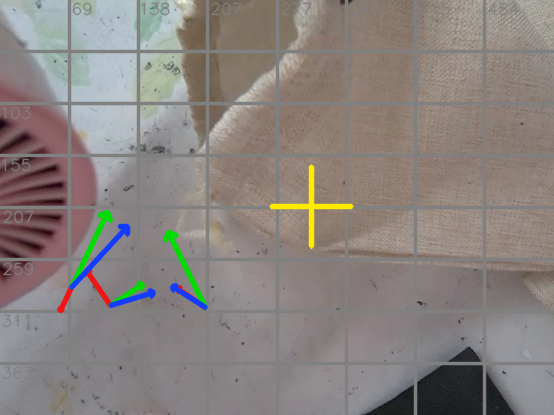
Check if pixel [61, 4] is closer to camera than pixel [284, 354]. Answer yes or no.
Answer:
No.
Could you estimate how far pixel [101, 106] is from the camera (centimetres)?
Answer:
28.4 centimetres.
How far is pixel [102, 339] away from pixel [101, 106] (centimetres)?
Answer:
15.3 centimetres.
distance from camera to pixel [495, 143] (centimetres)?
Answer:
14.6 centimetres.
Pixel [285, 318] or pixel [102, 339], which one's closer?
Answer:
Pixel [285, 318].
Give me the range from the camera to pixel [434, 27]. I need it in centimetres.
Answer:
12.6 centimetres.
